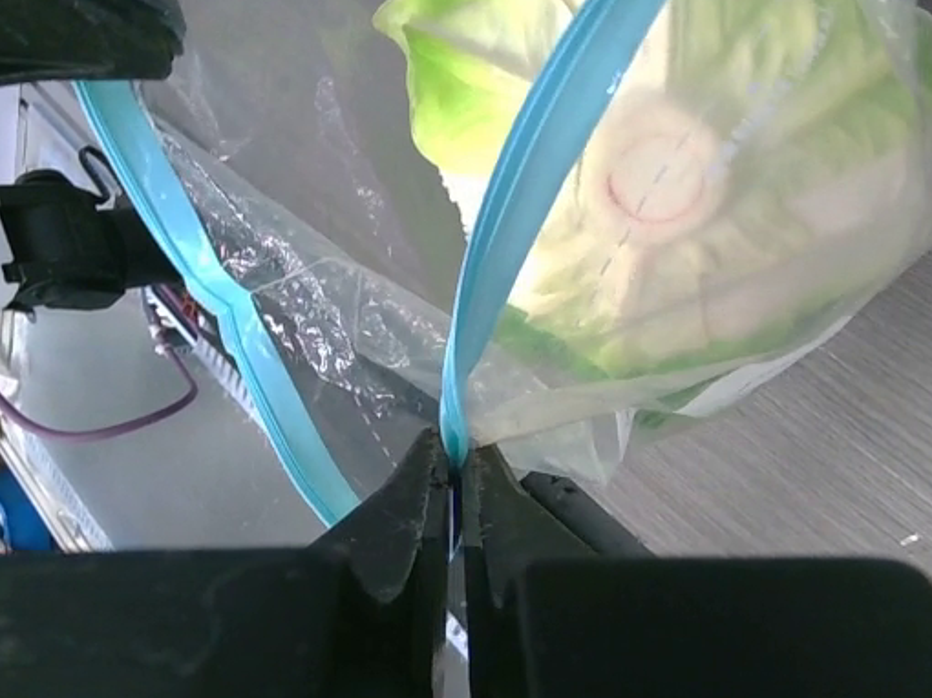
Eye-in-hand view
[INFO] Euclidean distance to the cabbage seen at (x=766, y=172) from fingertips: 9 cm.
